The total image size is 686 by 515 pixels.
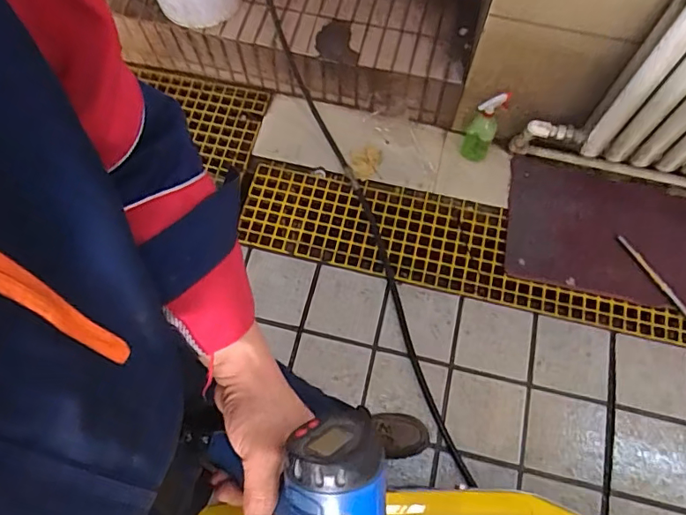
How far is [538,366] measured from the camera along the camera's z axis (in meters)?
1.428

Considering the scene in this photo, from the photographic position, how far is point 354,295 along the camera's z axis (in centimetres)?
152.8

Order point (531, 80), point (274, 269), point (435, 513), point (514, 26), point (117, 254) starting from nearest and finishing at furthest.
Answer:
point (117, 254)
point (435, 513)
point (514, 26)
point (531, 80)
point (274, 269)

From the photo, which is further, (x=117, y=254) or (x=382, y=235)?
(x=382, y=235)

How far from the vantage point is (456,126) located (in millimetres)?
1691

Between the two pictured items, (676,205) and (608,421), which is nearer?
(608,421)

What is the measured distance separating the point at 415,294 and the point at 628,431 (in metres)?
0.662

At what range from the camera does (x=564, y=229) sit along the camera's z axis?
5.061 feet

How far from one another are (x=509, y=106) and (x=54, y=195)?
1497mm

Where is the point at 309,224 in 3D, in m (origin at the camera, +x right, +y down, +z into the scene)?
(-0.105, -0.105, 1.631)

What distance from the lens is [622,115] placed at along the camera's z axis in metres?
1.327

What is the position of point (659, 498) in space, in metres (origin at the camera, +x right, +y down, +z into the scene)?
(0.803, 0.611, 1.302)

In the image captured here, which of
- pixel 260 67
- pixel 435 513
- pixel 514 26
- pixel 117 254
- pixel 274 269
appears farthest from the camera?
pixel 260 67

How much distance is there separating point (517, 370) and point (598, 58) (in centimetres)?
82.8

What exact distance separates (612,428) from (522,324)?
347mm

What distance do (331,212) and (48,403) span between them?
1.428m

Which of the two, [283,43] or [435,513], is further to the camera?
[283,43]

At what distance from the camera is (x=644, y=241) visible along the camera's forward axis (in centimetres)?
155.1

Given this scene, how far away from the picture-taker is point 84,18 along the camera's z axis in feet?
0.975

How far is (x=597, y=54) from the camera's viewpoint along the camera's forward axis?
4.114 feet

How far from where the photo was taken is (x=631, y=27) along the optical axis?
116.6 cm

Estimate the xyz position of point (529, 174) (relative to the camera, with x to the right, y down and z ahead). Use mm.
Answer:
(589, -263, 1623)

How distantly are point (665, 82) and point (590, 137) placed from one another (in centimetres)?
24.3
